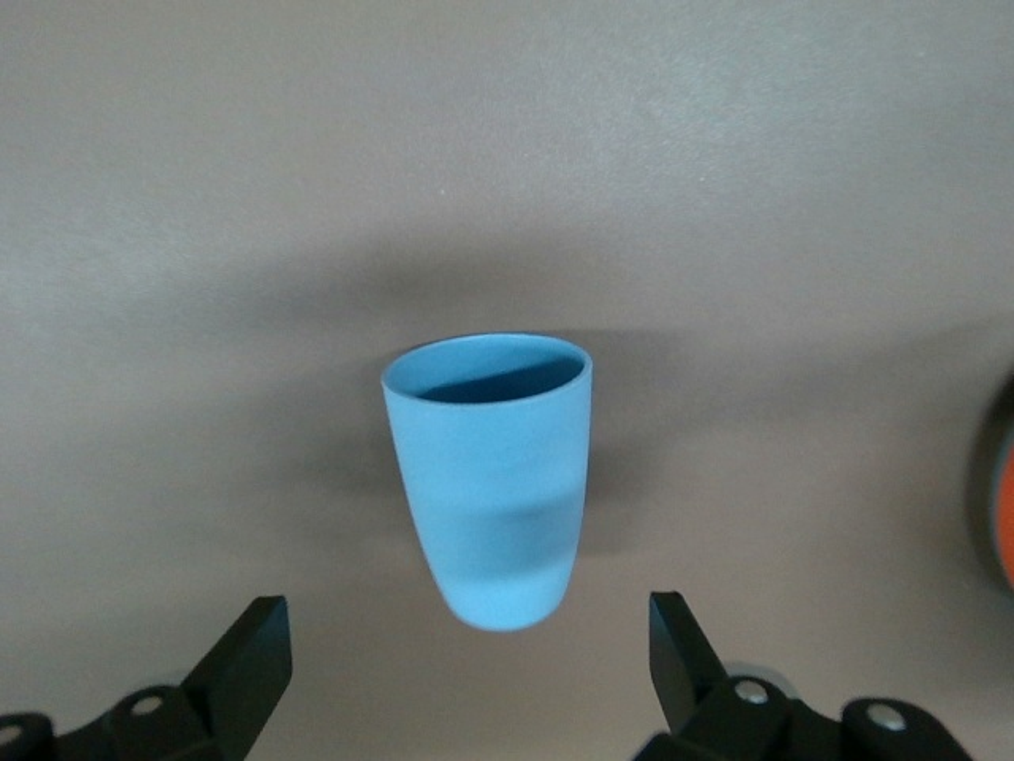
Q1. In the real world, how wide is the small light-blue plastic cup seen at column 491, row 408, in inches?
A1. 2.7

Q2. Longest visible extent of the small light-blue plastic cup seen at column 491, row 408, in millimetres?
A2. 121

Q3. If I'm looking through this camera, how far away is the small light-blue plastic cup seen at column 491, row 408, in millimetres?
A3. 203

